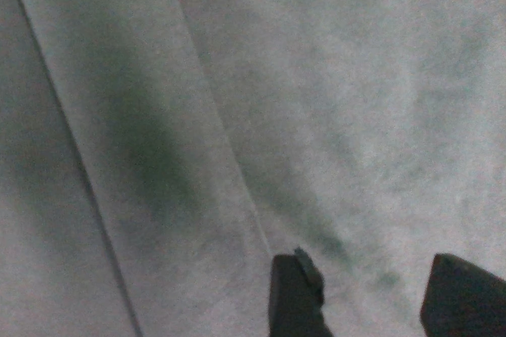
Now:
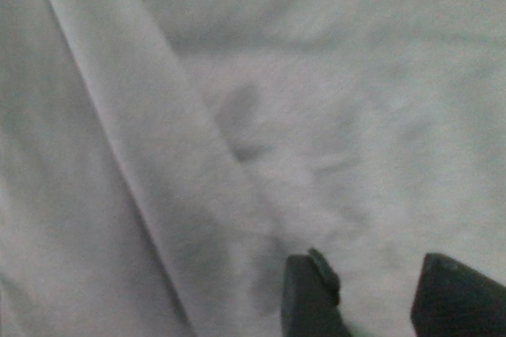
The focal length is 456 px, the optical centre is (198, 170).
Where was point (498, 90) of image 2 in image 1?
out of view
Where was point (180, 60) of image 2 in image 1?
out of view
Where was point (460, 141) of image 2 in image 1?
out of view
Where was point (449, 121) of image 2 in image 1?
out of view
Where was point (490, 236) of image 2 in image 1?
out of view
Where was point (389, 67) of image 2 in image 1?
out of view
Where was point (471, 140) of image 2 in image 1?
out of view
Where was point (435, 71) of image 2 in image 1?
out of view
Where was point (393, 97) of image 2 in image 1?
out of view
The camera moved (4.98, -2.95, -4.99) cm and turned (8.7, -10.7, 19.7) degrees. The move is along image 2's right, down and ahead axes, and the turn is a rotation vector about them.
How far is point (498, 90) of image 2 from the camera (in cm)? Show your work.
In image 1: out of view, so can't triangulate
Estimated depth ≈ 19.8 cm
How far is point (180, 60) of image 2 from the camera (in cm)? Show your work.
In image 1: out of view, so can't triangulate
Estimated depth ≈ 20.7 cm
